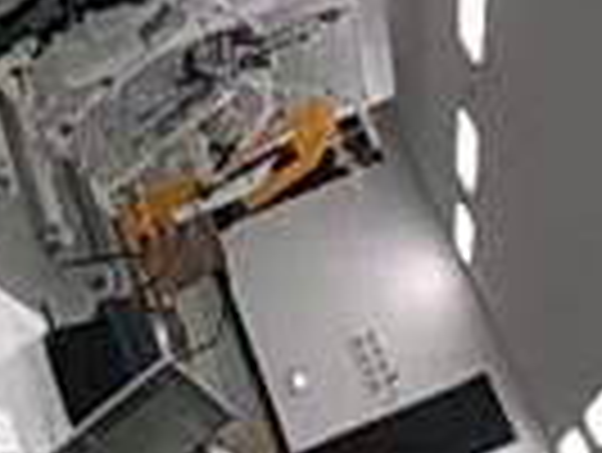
**Question:** Between the point at (459,342) and the point at (314,129), which is further from where the shot was taken?
**Answer:** The point at (459,342)

**Question:** Camera distance of the point at (147,156)?
**Answer:** 5.69 m

**Question:** Tell me how much more distant the point at (138,138) is than the point at (192,260).
**Answer:** 0.77 m

**Question:** what depth is the point at (314,364) at
**Answer:** 8.41 m

**Question:** what depth is the point at (350,251) at
**Answer:** 8.40 m

**Question:** Straight-line distance, the point at (192,260) to the point at (314,129)?
**Answer:** 1.91 m

